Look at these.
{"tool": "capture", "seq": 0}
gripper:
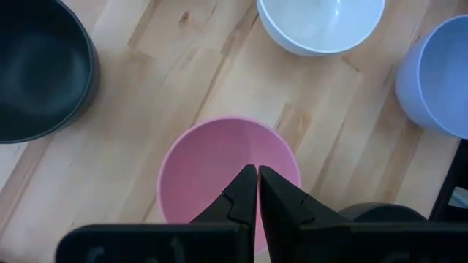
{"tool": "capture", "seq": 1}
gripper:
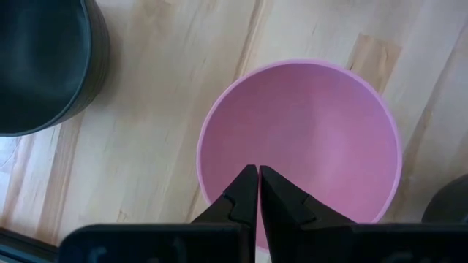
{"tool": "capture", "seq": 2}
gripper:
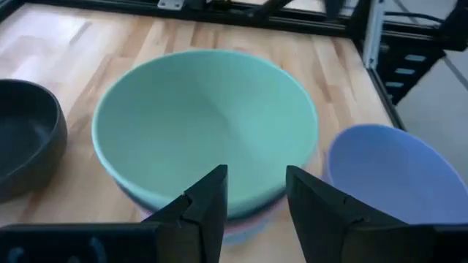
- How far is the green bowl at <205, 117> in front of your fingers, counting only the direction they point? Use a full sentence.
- Ignoring sideways offset, the green bowl at <205, 117> is ahead of the fingertips along the gripper's pointing direction by 4.6 in.
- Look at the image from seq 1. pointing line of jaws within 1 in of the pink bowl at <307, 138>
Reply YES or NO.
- NO
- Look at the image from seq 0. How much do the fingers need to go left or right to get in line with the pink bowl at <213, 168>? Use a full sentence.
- In the left-right direction, the pink bowl at <213, 168> is displaced from the claw by 1.6 in left.
